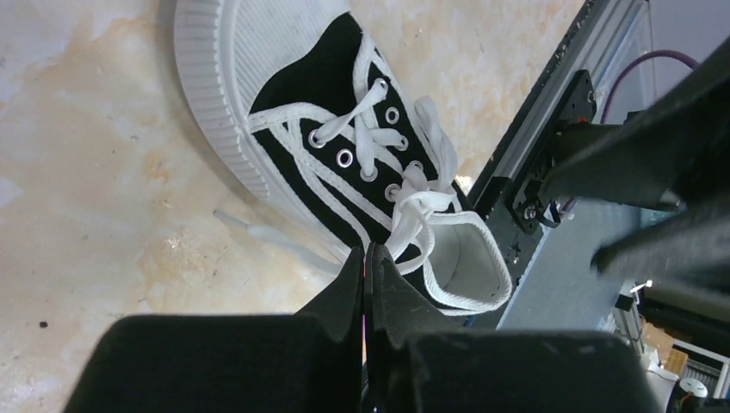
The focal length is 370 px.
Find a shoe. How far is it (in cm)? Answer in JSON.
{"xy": [338, 152], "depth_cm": 17.8}
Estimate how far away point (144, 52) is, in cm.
16.1
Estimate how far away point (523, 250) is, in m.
0.42
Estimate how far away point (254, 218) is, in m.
0.21
